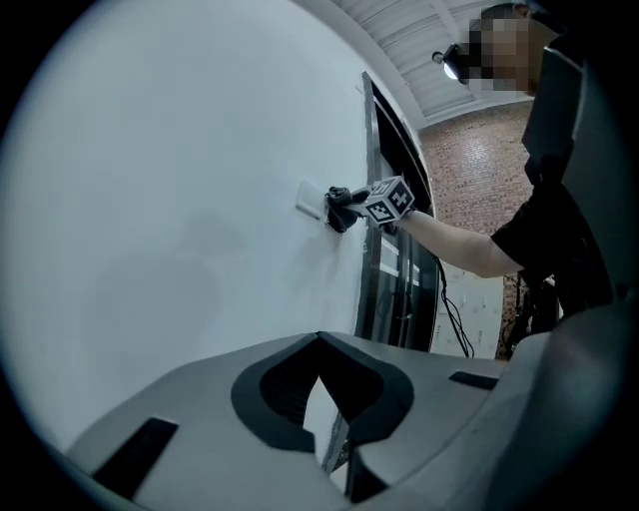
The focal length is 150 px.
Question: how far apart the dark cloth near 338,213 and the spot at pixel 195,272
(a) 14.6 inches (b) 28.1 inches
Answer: (a) 14.6 inches

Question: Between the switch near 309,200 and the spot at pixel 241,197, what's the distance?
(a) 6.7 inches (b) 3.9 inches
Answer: (a) 6.7 inches

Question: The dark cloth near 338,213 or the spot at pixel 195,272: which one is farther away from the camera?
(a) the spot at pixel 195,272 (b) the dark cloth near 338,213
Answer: (b) the dark cloth near 338,213

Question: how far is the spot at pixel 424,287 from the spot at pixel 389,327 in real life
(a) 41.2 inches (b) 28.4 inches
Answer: (a) 41.2 inches

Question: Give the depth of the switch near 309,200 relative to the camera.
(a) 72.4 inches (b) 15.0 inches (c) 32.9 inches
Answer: (b) 15.0 inches

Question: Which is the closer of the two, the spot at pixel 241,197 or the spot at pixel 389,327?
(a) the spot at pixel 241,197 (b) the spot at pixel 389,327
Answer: (a) the spot at pixel 241,197

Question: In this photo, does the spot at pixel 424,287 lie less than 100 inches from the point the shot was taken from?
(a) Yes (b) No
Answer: (a) Yes

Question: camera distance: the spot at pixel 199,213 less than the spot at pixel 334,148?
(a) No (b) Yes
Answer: (b) Yes

